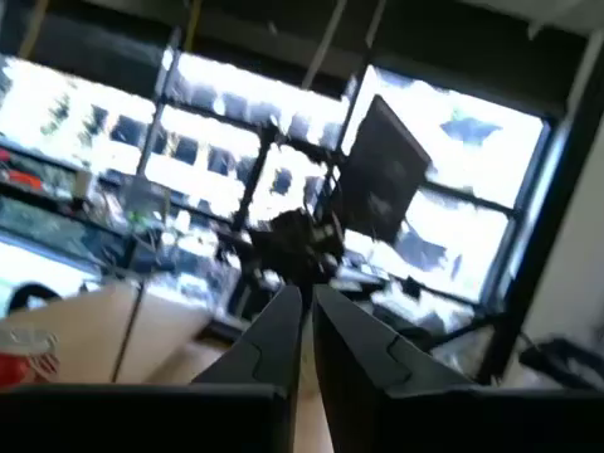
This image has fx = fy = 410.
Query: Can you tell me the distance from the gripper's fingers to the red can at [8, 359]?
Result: 26.2 centimeters
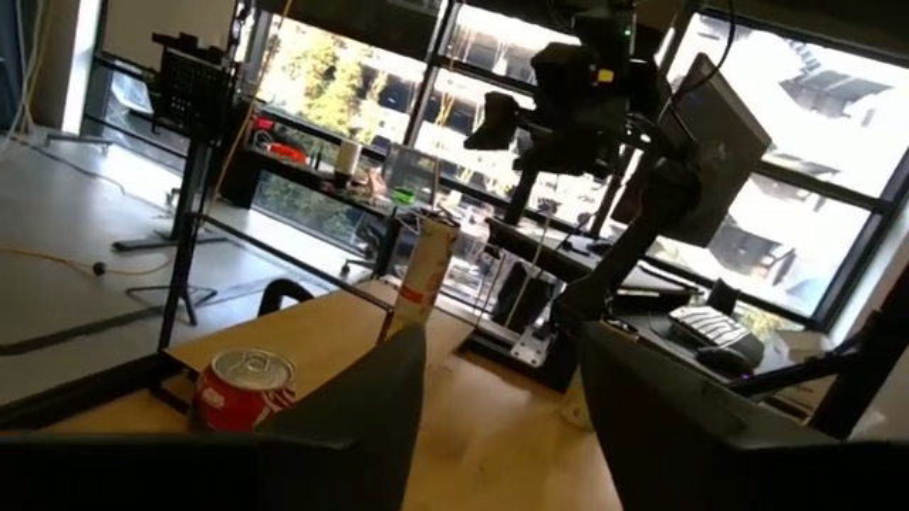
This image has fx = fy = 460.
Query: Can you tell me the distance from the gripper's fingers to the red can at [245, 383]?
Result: 24.0 centimeters
